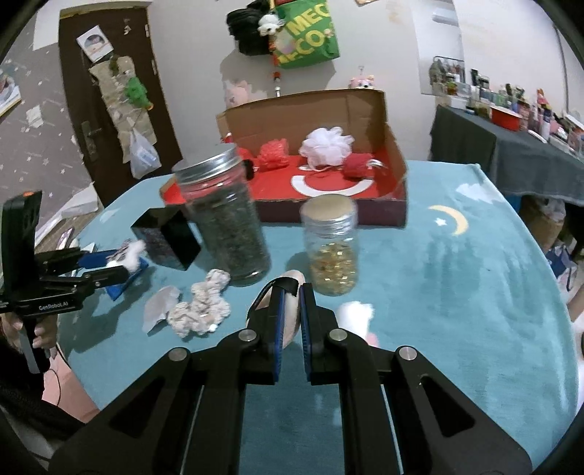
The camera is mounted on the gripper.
Question: Quick one: depth of the tall dark-filled jar located at 226,227 (centimeters)? Tell me briefly.
Answer: About 17.7 centimetres from the camera.

Question: Is the white fluffy wad located at 356,314 in front of the beige powder puff located at 296,278, as seen from the camera? (yes/no)
Answer: no

Question: If I drew a straight line from the spot at pixel 435,74 to the white fluffy wad located at 356,314, how long would it be (centimeters)? Answer in a sentence.
Answer: It's about 135.2 centimetres.

Question: Work out whether the spot at pixel 213,80 or the spot at pixel 153,202 is the more distant one. Answer in a sentence.
Answer: The farther one is the spot at pixel 213,80.

Question: Camera-to-spot at pixel 435,74 range (centimeters)? Tell me briefly.
Answer: 80.2 centimetres or so.

